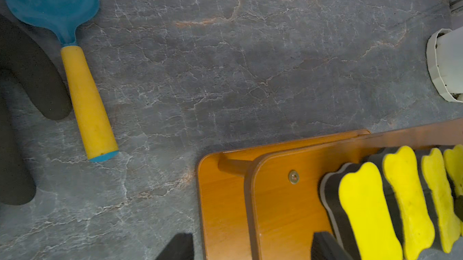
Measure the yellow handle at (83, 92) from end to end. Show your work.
Real span ≈ 10.2 cm
Opposite edges: (68, 46), (105, 159)
Apparent span = √((105 − 68)² + (159 − 46)²) = 119 px
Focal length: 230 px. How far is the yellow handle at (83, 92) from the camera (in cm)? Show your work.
Depth = focal length × real span ÷ apparent span = 230 × 10.2 ÷ 119 = 19.7 cm
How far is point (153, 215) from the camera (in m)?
0.235
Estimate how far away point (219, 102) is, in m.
0.282
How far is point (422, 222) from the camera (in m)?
0.162
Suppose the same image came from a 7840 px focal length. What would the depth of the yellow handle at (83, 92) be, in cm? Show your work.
Depth = focal length × real span ÷ apparent span = 7840 × 10.2 ÷ 119 = 672.0 cm
